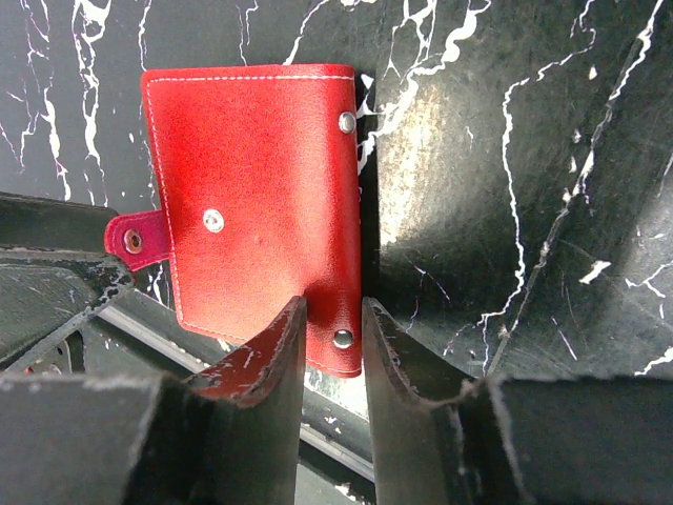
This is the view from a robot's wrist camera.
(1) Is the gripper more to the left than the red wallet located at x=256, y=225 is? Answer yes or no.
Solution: no
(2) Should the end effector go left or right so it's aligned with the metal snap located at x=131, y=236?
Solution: left
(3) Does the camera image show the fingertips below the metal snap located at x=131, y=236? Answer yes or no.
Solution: yes
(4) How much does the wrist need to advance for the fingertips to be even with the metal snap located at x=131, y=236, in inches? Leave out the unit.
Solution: 0.9
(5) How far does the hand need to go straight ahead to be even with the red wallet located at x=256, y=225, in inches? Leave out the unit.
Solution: 0.8
